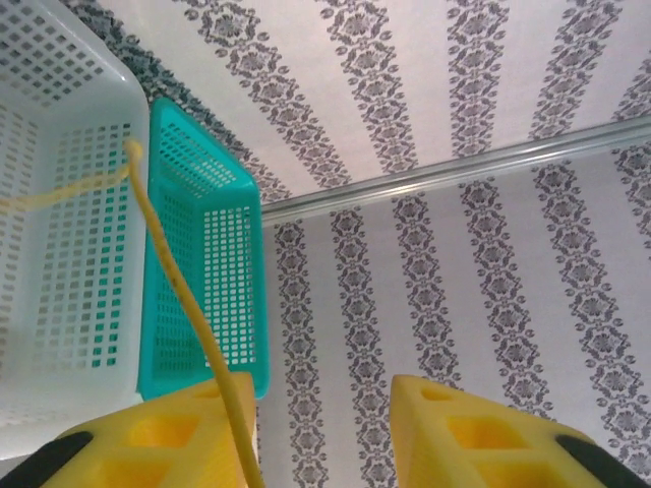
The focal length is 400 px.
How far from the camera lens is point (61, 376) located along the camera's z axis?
0.342 m

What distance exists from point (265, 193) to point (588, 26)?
0.591 meters

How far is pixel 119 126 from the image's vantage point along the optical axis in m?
0.415

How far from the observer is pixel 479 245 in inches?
29.63

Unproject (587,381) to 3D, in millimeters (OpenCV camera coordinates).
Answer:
(438, 219, 645)

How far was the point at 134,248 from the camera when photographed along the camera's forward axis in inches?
14.81

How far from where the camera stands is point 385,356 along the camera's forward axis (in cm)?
76.1

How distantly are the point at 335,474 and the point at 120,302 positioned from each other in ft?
1.854

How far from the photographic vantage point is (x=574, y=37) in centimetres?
51.0

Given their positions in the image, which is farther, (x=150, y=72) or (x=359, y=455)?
(x=359, y=455)

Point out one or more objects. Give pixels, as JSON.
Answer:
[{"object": "yellow cable", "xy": [186, 304]}]

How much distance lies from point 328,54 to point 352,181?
13.86 inches

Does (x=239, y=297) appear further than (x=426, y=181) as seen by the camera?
No

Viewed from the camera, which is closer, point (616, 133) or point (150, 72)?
point (150, 72)

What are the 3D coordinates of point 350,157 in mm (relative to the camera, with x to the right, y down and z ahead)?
(58, -166, 735)

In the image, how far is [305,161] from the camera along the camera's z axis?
737 mm

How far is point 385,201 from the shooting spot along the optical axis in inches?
32.86

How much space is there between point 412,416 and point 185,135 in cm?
52.1
